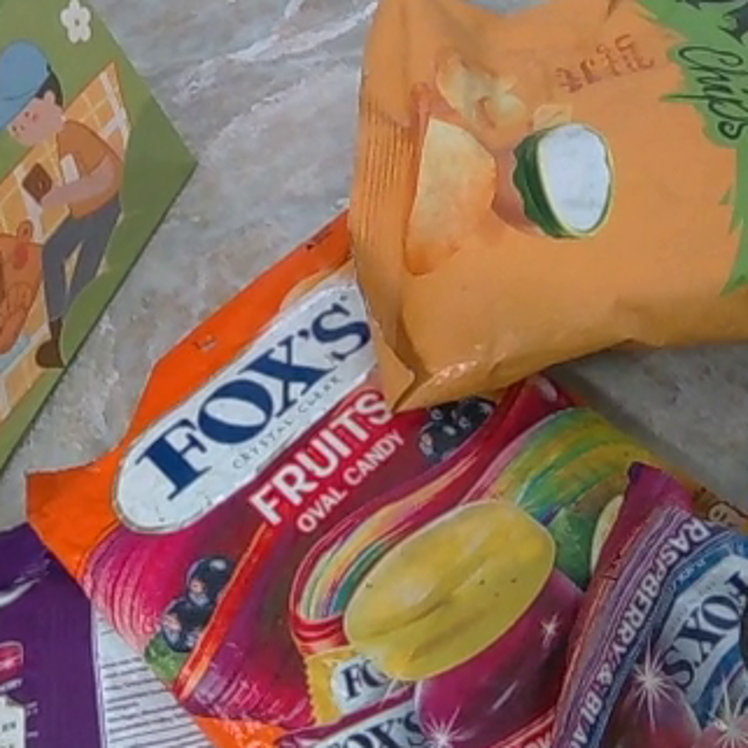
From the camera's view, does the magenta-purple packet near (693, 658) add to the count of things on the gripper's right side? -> yes
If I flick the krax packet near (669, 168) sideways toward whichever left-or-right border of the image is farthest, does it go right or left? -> left
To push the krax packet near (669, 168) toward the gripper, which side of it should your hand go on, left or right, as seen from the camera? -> right
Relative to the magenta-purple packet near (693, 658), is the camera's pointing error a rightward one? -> no
